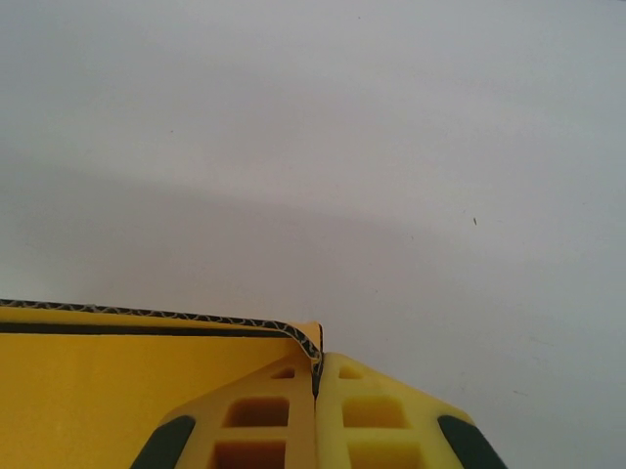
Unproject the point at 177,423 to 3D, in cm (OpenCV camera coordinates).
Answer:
(-2.3, 3.2, 6.3)

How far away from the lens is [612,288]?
0.779 ft

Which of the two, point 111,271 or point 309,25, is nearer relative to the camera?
point 111,271

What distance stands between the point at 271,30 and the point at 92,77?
150mm

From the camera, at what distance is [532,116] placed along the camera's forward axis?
298 millimetres

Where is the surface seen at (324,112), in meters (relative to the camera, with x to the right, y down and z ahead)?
(0.007, -0.092, 0.290)

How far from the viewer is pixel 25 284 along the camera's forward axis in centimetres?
22.2

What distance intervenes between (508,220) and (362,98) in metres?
0.14

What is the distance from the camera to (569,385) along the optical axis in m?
0.21

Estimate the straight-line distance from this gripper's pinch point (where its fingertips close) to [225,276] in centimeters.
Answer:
14.7

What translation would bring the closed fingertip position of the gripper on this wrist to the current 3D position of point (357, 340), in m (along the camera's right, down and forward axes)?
(0.023, 0.025, 0.124)

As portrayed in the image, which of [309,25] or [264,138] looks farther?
[309,25]

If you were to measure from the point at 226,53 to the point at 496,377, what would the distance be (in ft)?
1.00

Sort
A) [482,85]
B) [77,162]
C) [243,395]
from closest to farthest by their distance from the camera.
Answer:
[243,395]
[77,162]
[482,85]

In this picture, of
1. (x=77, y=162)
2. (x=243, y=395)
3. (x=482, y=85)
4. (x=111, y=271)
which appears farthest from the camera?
(x=482, y=85)

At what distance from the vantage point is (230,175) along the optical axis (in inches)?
10.30

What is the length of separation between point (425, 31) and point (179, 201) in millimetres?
261

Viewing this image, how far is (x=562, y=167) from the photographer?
0.28 m

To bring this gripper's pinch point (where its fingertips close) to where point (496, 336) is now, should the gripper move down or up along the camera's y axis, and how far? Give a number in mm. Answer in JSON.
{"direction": "down", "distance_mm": 24}

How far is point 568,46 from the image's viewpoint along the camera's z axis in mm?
338

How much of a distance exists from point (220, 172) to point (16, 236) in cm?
13.1

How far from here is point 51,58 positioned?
0.993 ft

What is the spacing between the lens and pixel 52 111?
0.28m

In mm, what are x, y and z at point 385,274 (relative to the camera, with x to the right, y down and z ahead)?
(43, 25, 235)

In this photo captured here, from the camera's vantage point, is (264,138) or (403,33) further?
(403,33)

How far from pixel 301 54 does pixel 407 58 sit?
0.09 m

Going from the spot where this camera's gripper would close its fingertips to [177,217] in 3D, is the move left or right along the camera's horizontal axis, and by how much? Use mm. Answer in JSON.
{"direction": "left", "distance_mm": 90}
